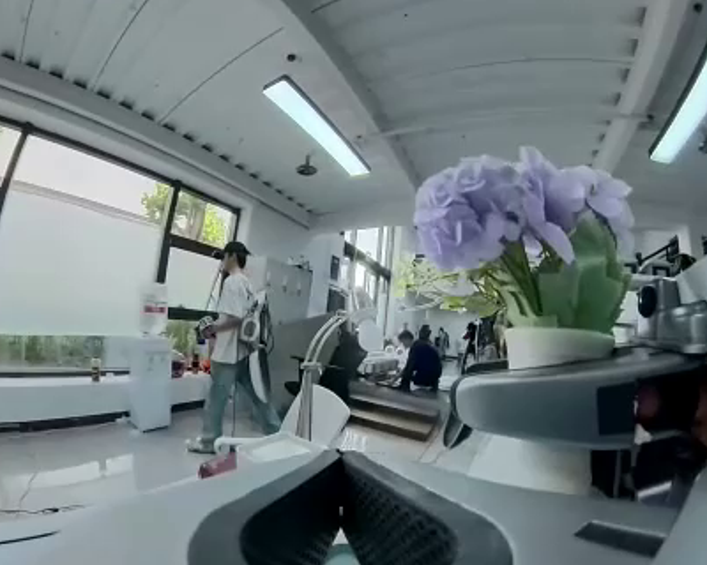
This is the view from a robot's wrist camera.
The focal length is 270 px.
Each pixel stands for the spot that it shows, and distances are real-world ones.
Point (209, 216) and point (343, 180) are 1.74 metres apart.
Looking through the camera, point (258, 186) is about 3.36 metres away.
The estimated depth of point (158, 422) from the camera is 1.82 metres.
